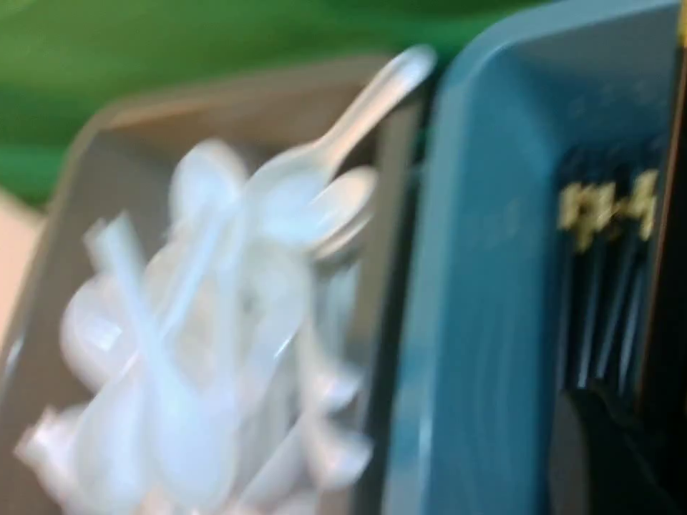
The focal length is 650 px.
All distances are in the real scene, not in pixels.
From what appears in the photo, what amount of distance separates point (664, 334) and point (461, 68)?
0.22m

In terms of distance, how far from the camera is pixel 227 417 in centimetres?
29.9

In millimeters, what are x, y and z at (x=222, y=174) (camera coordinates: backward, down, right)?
(-367, -46, -67)

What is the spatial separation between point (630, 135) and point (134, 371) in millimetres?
264

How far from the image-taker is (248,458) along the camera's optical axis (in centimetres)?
28.9

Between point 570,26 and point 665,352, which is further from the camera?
point 570,26

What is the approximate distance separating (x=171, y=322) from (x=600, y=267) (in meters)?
0.21

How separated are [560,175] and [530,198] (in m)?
0.03

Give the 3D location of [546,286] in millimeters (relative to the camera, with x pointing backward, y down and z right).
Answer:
(-304, 14, 97)

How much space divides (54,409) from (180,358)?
0.08m

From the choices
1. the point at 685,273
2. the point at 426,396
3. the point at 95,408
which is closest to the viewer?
the point at 685,273

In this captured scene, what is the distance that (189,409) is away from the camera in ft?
1.00

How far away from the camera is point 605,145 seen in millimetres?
310

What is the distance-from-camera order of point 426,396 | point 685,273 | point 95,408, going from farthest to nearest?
point 95,408 > point 426,396 > point 685,273

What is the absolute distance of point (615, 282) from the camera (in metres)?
0.28

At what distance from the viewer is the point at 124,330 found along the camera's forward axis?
1.129 ft

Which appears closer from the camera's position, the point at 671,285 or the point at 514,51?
the point at 671,285

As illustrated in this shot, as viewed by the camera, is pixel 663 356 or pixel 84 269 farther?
pixel 84 269

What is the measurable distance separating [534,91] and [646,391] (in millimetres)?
229

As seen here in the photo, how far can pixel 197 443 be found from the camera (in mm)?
297

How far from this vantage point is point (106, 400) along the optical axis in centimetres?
31.8

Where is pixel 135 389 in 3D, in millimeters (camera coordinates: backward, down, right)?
(-318, 63, -99)

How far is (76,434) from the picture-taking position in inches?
12.25
